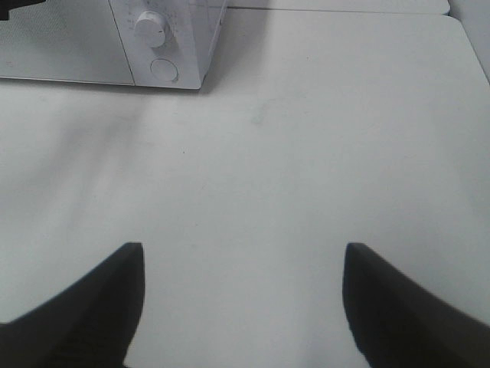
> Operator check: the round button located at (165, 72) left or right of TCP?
left
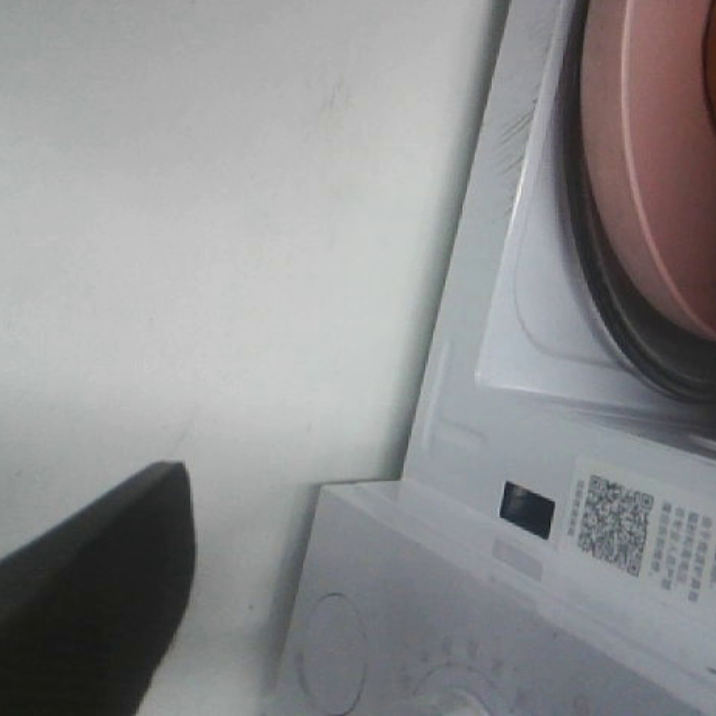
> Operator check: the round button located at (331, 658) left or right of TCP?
left
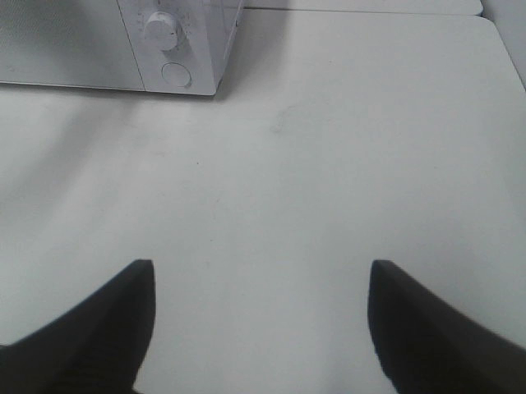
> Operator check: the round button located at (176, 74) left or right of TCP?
left
